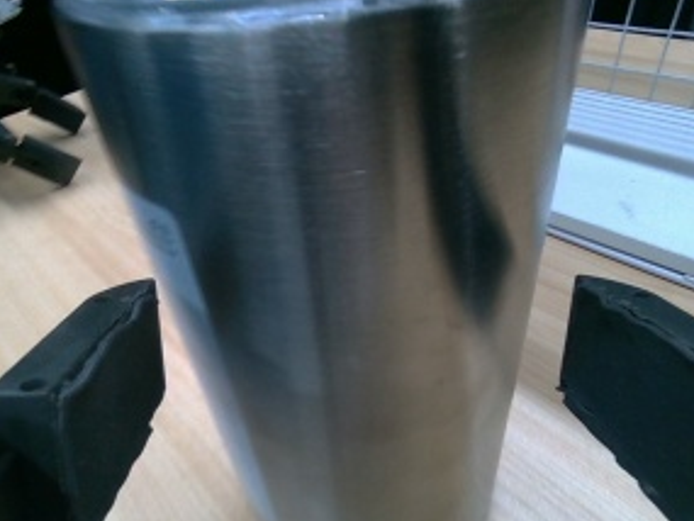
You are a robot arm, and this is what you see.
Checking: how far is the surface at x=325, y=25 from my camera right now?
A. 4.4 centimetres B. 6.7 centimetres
B

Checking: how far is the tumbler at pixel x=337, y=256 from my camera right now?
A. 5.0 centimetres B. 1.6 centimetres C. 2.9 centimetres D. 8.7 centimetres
D

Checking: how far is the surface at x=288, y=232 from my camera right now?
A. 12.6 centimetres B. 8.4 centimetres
B

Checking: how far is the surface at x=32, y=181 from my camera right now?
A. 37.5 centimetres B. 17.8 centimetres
A

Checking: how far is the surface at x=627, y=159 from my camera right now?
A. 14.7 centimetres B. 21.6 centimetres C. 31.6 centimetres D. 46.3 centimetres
C

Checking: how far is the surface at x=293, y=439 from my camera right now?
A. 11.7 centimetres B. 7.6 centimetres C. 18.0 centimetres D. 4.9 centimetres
A

